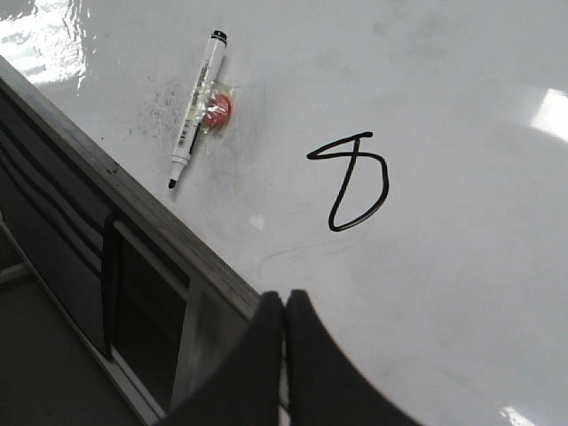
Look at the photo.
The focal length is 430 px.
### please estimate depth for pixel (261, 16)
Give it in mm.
approximately 388 mm

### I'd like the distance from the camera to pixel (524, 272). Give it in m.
approximately 0.258 m

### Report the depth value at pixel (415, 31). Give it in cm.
approximately 32.5 cm

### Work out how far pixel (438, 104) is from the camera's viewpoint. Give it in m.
approximately 0.304 m

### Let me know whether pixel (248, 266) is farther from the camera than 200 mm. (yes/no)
yes

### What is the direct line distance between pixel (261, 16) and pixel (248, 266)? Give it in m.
approximately 0.222 m

